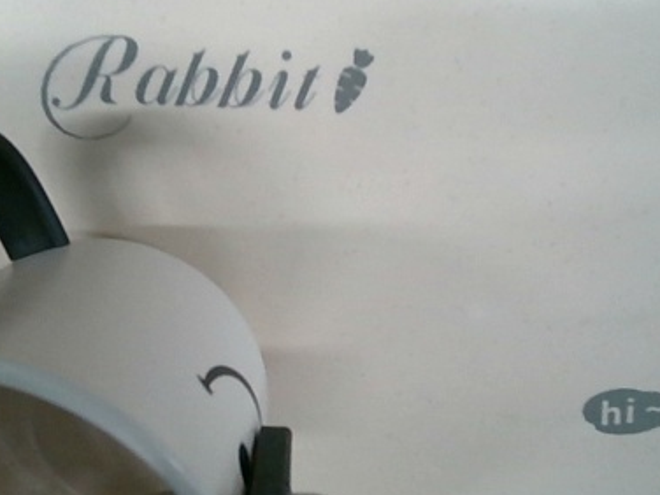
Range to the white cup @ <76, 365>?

100 millimetres

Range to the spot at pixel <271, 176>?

184 millimetres

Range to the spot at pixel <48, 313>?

114 millimetres

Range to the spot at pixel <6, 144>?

141 millimetres

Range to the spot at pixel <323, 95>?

177 millimetres

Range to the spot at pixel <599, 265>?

196 millimetres

